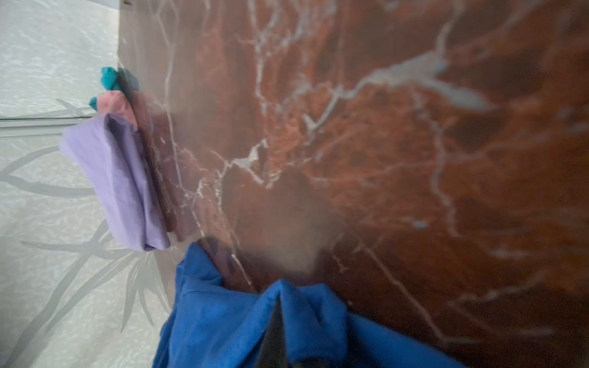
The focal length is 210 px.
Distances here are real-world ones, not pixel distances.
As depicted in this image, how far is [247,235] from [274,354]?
80 millimetres

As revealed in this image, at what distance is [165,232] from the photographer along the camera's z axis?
1.001 feet

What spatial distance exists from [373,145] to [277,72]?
4.9 centimetres

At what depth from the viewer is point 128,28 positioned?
0.233 meters

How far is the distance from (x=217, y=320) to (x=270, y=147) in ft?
0.358

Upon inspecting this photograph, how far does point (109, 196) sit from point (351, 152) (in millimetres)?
376

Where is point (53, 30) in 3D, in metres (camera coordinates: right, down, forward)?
(-0.329, -0.205, 0.291)

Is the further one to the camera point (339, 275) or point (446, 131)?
point (339, 275)

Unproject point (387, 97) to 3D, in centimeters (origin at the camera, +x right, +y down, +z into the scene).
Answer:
(2.8, -2.3, 5.8)

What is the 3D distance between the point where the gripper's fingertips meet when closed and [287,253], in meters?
0.022

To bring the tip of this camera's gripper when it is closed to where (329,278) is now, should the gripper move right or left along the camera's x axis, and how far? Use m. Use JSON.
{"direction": "right", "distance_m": 0.019}

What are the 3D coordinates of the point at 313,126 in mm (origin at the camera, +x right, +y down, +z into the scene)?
(10, -21, 78)

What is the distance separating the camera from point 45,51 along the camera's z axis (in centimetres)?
32.0

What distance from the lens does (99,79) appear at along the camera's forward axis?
41.4cm

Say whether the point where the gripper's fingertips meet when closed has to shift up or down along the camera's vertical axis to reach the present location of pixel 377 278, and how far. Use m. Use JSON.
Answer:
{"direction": "up", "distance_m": 0.020}

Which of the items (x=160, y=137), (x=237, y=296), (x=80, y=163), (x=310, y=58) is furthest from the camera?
(x=80, y=163)

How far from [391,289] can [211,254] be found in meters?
0.173

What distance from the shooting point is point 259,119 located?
0.101 metres

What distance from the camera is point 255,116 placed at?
10.3cm

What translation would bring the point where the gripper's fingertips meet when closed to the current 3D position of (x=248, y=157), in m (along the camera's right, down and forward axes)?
(-0.020, -0.065, 0.021)

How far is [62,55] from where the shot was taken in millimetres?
335

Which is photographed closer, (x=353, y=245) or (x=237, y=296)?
(x=353, y=245)

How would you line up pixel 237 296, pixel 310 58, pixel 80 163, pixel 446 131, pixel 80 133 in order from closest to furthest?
pixel 446 131, pixel 310 58, pixel 237 296, pixel 80 133, pixel 80 163

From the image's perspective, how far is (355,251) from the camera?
0.077 m

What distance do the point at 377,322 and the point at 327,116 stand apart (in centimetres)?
7.3

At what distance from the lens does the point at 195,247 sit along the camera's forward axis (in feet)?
0.721
